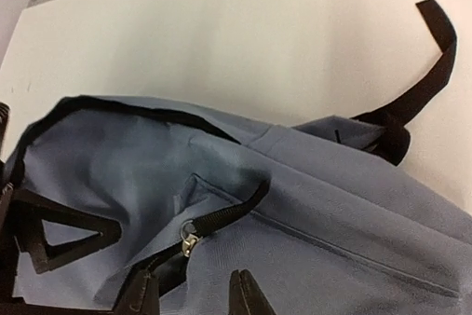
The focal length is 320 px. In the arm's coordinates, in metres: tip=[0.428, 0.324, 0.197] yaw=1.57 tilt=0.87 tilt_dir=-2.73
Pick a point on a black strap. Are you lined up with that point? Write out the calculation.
Black strap: at (396, 115)
Going straight down, the gripper lands at: (298, 240)
Gap right in the picture ~ 0.099 m
Gap up in the picture ~ 0.100 m
Picture right, in the arm's axes = (cos(yaw), sin(yaw)) = (cos(1.57), sin(1.57)) = (0.001, 1.000)
Picture up, in the arm's axes = (-sin(yaw), cos(yaw)) = (-1.000, 0.001)
Move = gap right * picture right + gap up * picture up = 0.099 * (0.001, 1.000) + 0.100 * (-1.000, 0.001) = (-0.100, 0.099) m
Target = tip + move = (0.428, 0.324) + (-0.100, 0.099) = (0.328, 0.423) m
Distance to move = sqrt((-0.100)**2 + 0.099**2) = 0.141 m
Lined up (within 0.02 m)? 0.141 >= 0.02, so no
